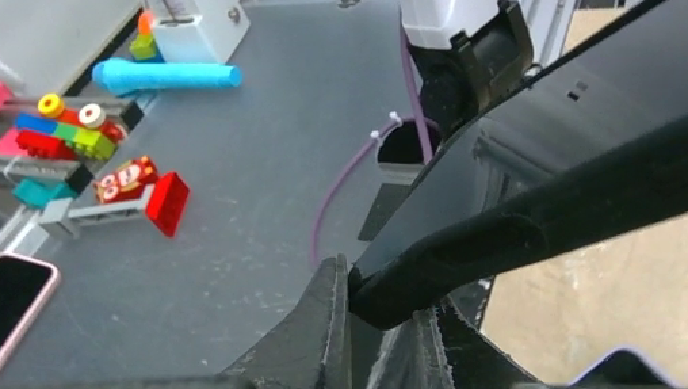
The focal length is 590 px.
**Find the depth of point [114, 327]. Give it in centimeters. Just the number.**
55.7

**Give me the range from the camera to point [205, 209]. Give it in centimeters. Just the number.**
62.1

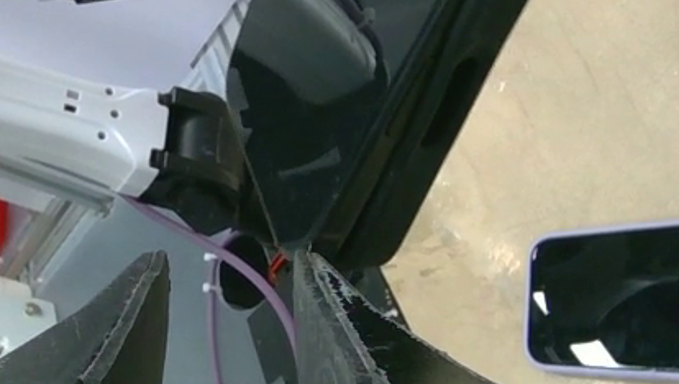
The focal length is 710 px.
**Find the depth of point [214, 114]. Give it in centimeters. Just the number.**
49.1

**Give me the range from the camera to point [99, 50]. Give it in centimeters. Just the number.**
75.2

